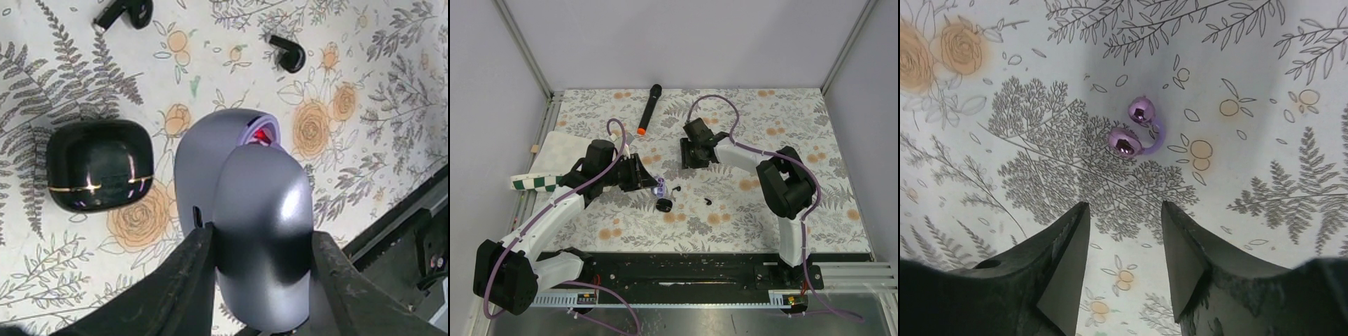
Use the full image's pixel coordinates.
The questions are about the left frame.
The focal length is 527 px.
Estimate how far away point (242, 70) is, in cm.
33.0
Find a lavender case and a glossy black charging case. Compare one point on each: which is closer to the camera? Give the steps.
Lavender case: at (260, 199), depth ≈ 13.3 cm
Glossy black charging case: at (99, 164), depth ≈ 24.7 cm
Compare the depths: 13.3 < 24.7
Closer to the camera: lavender case
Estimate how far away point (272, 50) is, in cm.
34.6
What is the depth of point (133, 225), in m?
0.29
